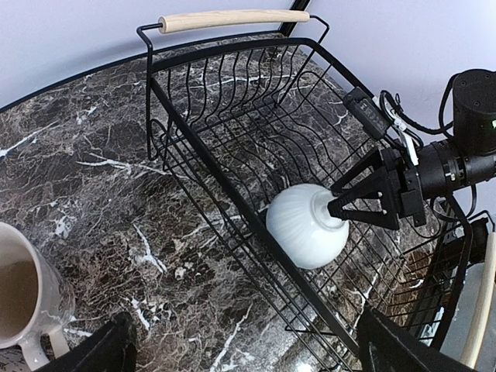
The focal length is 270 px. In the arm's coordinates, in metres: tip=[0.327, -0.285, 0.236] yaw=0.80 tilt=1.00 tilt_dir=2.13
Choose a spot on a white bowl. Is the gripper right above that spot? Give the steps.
White bowl: pixel (312, 236)
Where the gripper would land: (178, 327)
Error right in the image ≈ 0.134 m
Error up in the image ≈ 0.101 m
Image right, in the arm's axes = (cos(yaw), sin(yaw)) = (cos(0.80), sin(0.80)) = (0.697, 0.717)
Image up, in the arm's axes = (-sin(yaw), cos(yaw)) = (-0.717, 0.697)
Move = error right · image right + error up · image up = 0.134 · (0.697, 0.717) + 0.101 · (-0.717, 0.697) = (0.021, 0.166) m
Goal = tip + move = (0.327, -0.285) + (0.021, 0.166) = (0.348, -0.119) m
Length of the move = √(0.021² + 0.166²) = 0.167 m
Lined up (within 0.02 m)? 0.167 ≥ 0.02, so no
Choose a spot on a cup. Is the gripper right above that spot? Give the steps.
Cup: pixel (23, 282)
Where the gripper would land: (178, 327)
Error right in the image ≈ -0.179 m
Error up in the image ≈ 0.018 m
Image right, in the arm's axes = (cos(yaw), sin(yaw)) = (cos(0.80), sin(0.80)) = (0.697, 0.717)
Image up, in the arm's axes = (-sin(yaw), cos(yaw)) = (-0.717, 0.697)
Move = error right · image right + error up · image up = -0.179 · (0.697, 0.717) + 0.018 · (-0.717, 0.697) = (-0.138, -0.116) m
Goal = tip + move = (0.327, -0.285) + (-0.138, -0.116) = (0.189, -0.401) m
Length of the move = √((-0.138)² + (-0.116)²) = 0.180 m
Lined up (within 0.02 m)? 0.180 ≥ 0.02, so no
